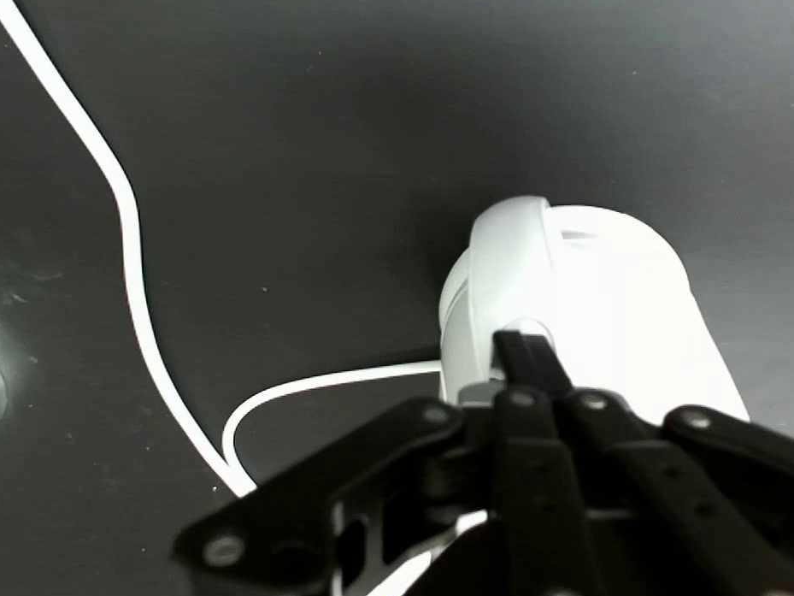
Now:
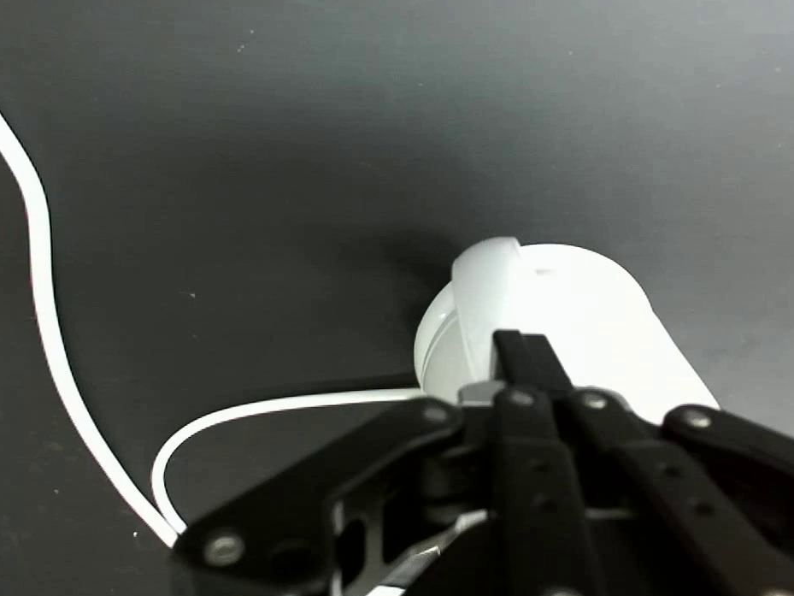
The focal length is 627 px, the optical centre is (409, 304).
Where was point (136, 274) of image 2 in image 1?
[212, 267]
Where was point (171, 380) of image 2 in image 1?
[243, 360]
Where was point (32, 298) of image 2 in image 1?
[124, 288]
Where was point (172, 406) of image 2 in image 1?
[244, 382]
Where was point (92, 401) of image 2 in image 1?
[175, 373]
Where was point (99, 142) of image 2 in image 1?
[179, 152]
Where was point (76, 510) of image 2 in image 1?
[163, 464]
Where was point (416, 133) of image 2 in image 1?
[471, 146]
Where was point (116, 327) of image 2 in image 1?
[196, 313]
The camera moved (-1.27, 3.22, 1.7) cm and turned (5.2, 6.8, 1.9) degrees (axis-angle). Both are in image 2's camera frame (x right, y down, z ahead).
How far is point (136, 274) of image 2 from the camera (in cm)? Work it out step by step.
In image 1: (212, 267)
Lens distortion: small
With the camera's turn undone = (212, 267) rotated by (-5.2, -6.8, -1.9) degrees = (127, 332)
Shift in y = 332 − 274 = 58 px
Pixels from centre = 332 − 304 = 28 px
Depth = (focal length × move down − pixels from centre × move ahead) / shift = (627 × 3.22 − 28 × 1.7) / 58 = (2018.94 − 47.6) / 58 = 1971.34 / 58 = 34.0 cm
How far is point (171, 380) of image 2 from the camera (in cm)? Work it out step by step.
In image 1: (243, 360)
Lens distortion: small
With the camera's turn undone = (243, 360) rotated by (-5.2, -6.8, -1.9) degrees = (161, 429)
Shift in y = 429 − 380 = 49 px
Pixels from centre = 429 − 304 = 125 px
Depth = (focal length × move down − pixels from centre × move ahead) / shift = (627 × 3.22 − 125 × 1.7) / 49 = (2018.94 − 212.5) / 49 = 1806.44 / 49 = 36.9 cm
